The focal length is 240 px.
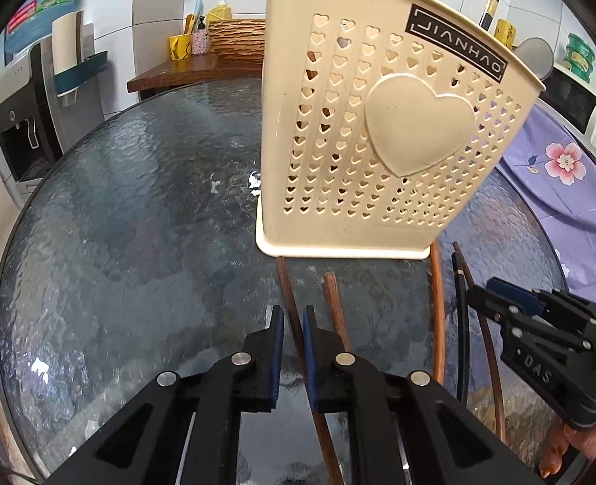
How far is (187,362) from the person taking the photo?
10.7 centimetres

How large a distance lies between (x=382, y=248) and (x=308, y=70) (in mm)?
124

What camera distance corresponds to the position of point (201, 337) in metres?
0.12

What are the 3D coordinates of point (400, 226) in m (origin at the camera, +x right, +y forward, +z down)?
(0.064, 0.143, -0.010)

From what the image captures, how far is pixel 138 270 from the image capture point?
0.14 meters

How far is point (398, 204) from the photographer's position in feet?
0.42

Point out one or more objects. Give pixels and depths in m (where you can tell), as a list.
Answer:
- dark brown chopstick (289, 293): 0.142 m
- cream perforated utensil holder (381, 141): 0.093 m
- round glass table (136, 229)
- water dispenser (21, 114)

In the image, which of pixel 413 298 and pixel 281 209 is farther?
pixel 413 298

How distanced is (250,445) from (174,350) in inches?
2.51

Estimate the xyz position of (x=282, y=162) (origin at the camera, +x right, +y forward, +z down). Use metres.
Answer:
(-0.007, 0.103, -0.035)

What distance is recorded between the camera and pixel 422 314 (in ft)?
0.47

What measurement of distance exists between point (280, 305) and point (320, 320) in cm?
2.5

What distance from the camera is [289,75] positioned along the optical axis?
0.07 metres

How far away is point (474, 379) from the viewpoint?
0.11m

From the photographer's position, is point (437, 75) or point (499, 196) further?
point (499, 196)

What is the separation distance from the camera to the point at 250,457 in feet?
0.27

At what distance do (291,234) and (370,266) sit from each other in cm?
6.1
